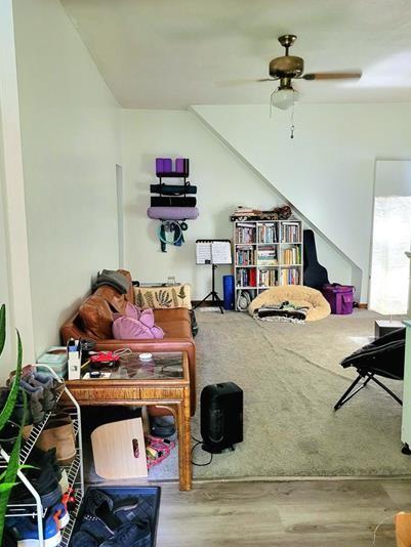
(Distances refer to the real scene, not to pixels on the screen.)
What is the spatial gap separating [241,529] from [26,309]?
1.45m

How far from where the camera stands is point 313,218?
5.93 m

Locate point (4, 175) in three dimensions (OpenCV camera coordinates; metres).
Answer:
(-0.94, -0.46, 1.89)

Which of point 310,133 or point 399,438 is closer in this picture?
point 399,438

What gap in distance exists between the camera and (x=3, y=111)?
1863 mm

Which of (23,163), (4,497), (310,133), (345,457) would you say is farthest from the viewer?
(310,133)

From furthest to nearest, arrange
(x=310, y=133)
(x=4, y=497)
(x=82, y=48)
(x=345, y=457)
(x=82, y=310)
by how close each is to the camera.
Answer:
(x=310, y=133) → (x=82, y=48) → (x=82, y=310) → (x=345, y=457) → (x=4, y=497)

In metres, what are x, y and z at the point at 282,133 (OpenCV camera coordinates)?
(1.07, -1.95, 5.74)

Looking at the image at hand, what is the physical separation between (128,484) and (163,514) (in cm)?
30

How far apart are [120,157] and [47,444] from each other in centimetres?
443

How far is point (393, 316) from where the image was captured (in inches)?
232

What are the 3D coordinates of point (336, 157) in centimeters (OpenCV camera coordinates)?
(186, -165, 584)

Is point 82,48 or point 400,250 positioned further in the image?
point 400,250

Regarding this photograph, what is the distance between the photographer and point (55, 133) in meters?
2.62

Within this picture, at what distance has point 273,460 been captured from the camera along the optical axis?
2.33 meters

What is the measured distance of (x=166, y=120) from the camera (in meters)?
5.87

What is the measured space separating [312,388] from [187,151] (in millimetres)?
3954

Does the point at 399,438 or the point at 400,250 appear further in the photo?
the point at 400,250

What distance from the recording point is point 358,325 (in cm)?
525

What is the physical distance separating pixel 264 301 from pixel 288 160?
2020mm

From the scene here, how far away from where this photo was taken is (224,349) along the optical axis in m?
4.26

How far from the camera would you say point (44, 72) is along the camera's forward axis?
241 cm

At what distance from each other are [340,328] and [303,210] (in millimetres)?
1787
